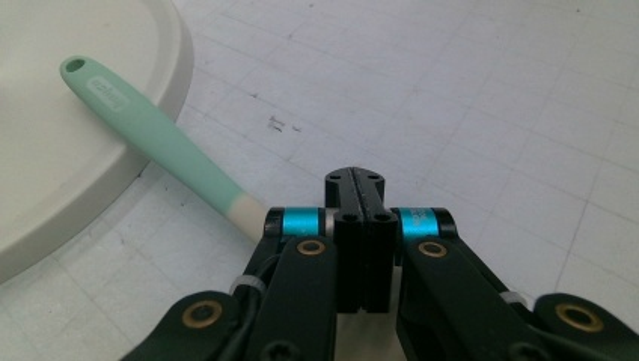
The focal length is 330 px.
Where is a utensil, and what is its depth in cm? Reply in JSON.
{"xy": [142, 136], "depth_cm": 12.1}
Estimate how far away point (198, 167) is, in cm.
11.7
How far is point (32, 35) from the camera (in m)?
0.171
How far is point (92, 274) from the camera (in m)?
0.113
